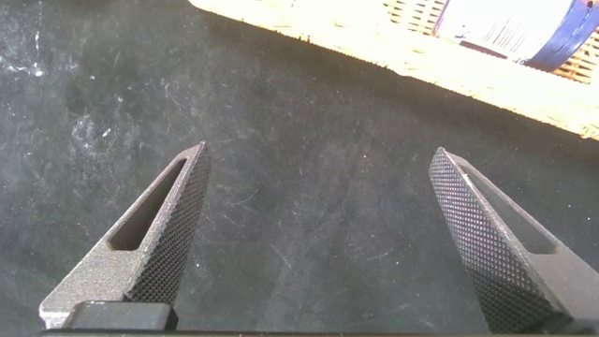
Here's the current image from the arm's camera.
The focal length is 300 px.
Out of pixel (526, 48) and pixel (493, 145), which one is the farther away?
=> Pixel (493, 145).
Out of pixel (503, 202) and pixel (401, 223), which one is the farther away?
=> Pixel (401, 223).
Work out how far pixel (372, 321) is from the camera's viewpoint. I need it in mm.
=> 256 mm.
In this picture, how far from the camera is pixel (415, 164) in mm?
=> 247 mm.
